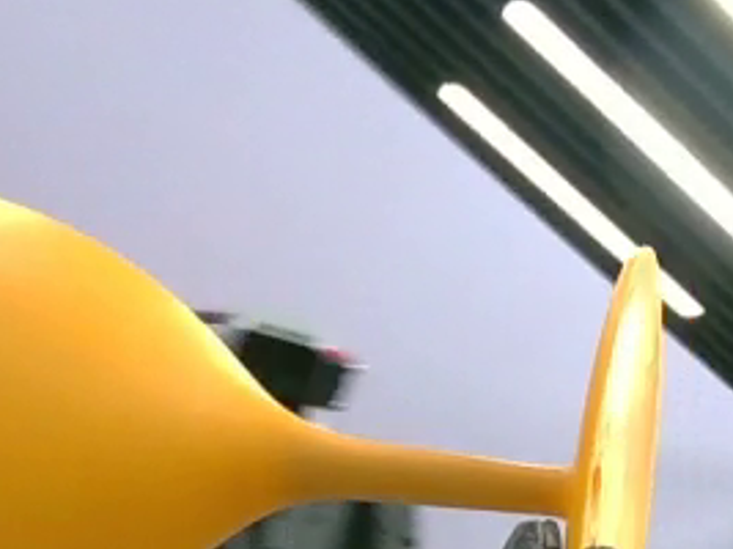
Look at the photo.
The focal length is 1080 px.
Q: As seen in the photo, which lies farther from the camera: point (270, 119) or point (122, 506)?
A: Point (270, 119)
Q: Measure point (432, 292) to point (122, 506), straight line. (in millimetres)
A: Approx. 809 millimetres
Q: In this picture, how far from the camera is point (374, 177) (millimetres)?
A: Approx. 934 millimetres
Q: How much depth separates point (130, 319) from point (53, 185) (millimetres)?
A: Approx. 751 millimetres
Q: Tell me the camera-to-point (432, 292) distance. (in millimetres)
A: Approx. 933 millimetres
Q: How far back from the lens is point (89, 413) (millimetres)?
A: Approx. 127 millimetres
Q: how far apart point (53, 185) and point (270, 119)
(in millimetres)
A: Approx. 173 millimetres
